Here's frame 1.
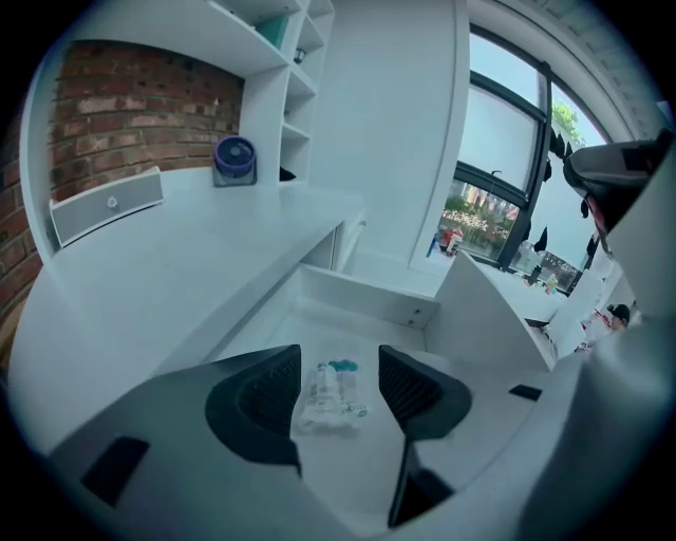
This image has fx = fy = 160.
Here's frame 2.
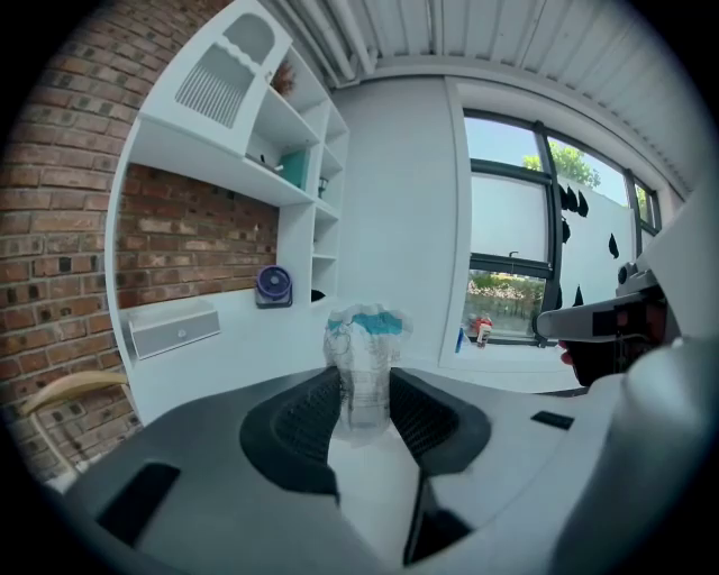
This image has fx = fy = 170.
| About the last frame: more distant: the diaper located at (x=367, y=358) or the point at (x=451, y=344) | the point at (x=451, y=344) |
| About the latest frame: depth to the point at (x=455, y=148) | 88.1 cm |
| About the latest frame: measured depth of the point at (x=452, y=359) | 103.6 cm |
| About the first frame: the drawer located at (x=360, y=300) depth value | 30.7 cm |
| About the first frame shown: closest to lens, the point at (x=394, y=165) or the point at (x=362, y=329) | the point at (x=362, y=329) |
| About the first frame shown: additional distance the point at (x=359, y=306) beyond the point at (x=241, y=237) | 18.5 cm |
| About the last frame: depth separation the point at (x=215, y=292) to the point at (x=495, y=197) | 51.7 cm |
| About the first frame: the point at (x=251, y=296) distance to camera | 8.2 cm |
